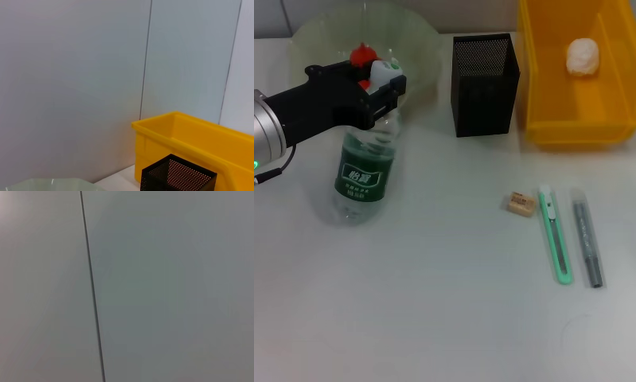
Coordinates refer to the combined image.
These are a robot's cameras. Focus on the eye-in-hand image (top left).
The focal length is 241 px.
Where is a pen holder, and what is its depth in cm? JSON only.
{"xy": [178, 175], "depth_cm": 36.1}
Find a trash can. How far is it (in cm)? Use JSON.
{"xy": [198, 135], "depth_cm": 51.1}
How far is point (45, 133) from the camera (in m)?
0.372
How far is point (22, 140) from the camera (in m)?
0.350
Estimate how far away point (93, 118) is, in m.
0.429
